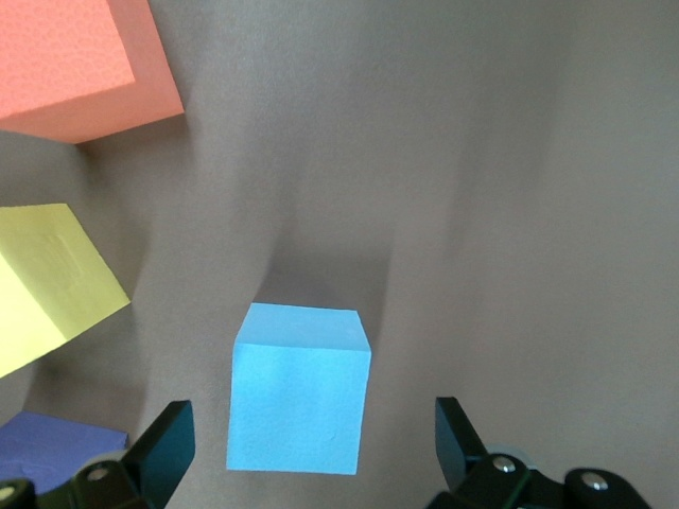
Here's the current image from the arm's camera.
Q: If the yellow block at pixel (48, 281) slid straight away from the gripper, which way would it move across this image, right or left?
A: Left
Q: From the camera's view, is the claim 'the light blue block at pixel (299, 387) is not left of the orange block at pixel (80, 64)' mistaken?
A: No
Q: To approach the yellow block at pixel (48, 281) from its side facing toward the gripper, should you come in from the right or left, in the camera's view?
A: Right
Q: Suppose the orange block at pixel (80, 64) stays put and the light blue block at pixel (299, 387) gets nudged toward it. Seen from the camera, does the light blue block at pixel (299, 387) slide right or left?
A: Left
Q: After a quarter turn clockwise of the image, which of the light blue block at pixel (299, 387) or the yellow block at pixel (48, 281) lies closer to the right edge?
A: The yellow block
